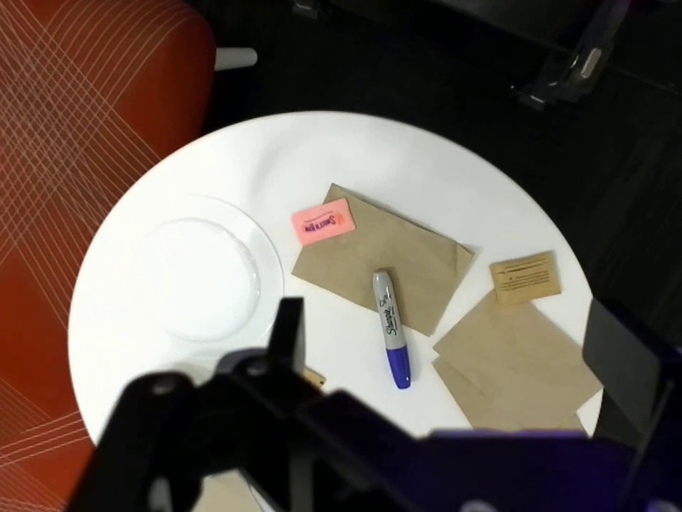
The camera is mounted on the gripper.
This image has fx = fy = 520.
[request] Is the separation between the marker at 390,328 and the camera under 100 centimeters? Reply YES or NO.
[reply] YES
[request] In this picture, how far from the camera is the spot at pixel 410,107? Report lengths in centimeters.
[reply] 127.5 centimeters from the camera.
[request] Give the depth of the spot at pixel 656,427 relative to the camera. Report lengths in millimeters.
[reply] It's 89 millimeters away.
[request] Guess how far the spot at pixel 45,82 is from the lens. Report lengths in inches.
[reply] Looks like 30.4 inches.
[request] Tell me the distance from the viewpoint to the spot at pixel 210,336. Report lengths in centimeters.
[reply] 58.4 centimeters.
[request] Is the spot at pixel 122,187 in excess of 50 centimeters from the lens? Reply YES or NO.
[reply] YES
